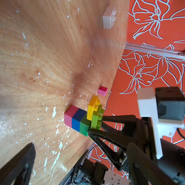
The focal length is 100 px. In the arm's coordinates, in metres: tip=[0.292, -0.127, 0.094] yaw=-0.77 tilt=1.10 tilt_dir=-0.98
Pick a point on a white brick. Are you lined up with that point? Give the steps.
White brick: pixel (109, 17)
Where the gripper would land, going straight down: (23, 115)
Gap right in the picture ≈ 0.246 m
Gap up in the picture ≈ 0.075 m
Picture right, in the arm's axes = (cos(yaw), sin(yaw)) = (cos(-0.77), sin(-0.77)) = (0.718, -0.696)
Picture up, in the arm's axes = (-sin(yaw), cos(yaw)) = (0.696, 0.718)
Move = gap right · picture right + gap up · picture up = 0.246 · (0.718, -0.696) + 0.075 · (0.696, 0.718) = (0.229, -0.117) m
New position = tip + move = (0.292, -0.127) + (0.229, -0.117) = (0.521, -0.244) m
Distance to move = √(0.229² + (-0.117)²) = 0.257 m
Lined up (within 0.02 m)? 0.257 ≥ 0.02, so no
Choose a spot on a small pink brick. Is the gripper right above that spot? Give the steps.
Small pink brick: pixel (102, 91)
Where the gripper would land, going straight down: (23, 115)
Gap right in the picture ≈ 0.288 m
Gap up in the picture ≈ -0.158 m (measured parallel to the ground, though from here the point appears above the landing spot)
Picture right, in the arm's axes = (cos(yaw), sin(yaw)) = (cos(-0.77), sin(-0.77)) = (0.718, -0.696)
Picture up, in the arm's axes = (-sin(yaw), cos(yaw)) = (0.696, 0.718)
Move = gap right · picture right + gap up · picture up = 0.288 · (0.718, -0.696) + (-0.158) · (0.696, 0.718) = (0.097, -0.314) m
New position = tip + move = (0.292, -0.127) + (0.097, -0.314) = (0.389, -0.441) m
Distance to move = √(0.097² + (-0.314)²) = 0.329 m
Lined up (within 0.02 m)? 0.329 ≥ 0.02, so no
